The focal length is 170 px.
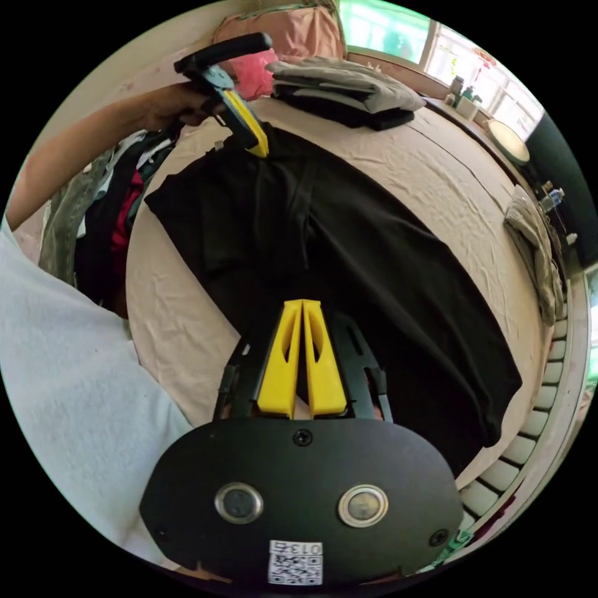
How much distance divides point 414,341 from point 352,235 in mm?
149

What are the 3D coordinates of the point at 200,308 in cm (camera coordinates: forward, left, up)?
(19.6, 12.3, -0.7)

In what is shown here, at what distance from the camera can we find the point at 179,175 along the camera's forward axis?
0.227 m

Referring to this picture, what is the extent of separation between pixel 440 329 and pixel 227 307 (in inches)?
10.62

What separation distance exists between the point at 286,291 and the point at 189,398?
0.616 feet

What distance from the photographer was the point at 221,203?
21.2cm

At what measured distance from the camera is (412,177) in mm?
228

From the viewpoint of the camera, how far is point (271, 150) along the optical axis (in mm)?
234

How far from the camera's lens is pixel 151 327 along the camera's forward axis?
194 mm

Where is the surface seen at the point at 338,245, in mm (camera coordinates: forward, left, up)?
(197, -46, 68)

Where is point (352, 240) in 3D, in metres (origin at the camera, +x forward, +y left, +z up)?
(0.202, -0.066, 0.077)

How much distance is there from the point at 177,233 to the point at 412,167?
432mm

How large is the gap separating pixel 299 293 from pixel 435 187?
33.4 cm

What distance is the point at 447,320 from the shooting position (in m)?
0.181

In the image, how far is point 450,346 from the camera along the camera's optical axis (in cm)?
17.6

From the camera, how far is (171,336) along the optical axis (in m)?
0.191

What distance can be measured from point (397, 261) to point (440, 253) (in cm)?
8.1

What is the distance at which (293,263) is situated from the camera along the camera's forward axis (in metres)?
0.195
